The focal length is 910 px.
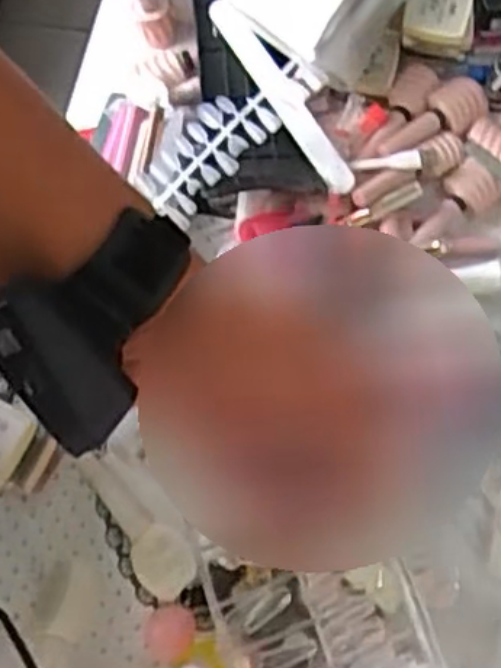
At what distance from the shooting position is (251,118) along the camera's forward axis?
0.607 meters

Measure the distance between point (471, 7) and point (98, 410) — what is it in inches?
16.31

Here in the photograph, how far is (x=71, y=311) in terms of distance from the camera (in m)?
0.391

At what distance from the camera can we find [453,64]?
661 millimetres

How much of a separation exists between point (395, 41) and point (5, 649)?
483mm

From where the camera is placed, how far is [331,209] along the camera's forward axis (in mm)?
630

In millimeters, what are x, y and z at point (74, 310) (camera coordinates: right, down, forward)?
(-72, -12, 391)

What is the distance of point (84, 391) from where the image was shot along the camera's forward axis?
0.376 meters

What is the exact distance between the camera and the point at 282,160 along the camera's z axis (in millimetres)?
637

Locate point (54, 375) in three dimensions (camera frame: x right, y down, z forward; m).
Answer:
(-0.075, 0.014, 0.368)

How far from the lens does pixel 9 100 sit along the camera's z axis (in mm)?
365

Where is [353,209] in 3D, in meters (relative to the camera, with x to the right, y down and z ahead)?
(0.072, -0.087, 0.623)

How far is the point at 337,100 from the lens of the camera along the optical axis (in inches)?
26.00

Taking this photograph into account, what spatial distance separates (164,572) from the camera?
1.968 feet
